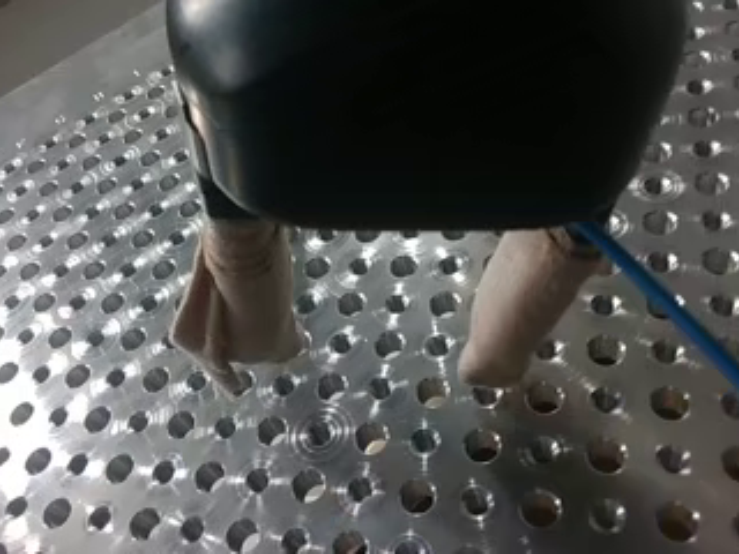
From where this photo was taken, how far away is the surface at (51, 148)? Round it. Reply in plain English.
The depth is 30 cm.
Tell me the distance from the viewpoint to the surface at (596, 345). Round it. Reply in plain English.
Its depth is about 18 cm.
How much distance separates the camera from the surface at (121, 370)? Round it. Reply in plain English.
Its depth is about 22 cm.
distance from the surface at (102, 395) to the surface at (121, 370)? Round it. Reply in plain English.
Around 1 cm, point to point.
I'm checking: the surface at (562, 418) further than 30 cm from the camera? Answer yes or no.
no
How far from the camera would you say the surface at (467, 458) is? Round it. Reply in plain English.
Around 17 cm.
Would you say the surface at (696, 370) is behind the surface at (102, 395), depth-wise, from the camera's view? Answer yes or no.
no
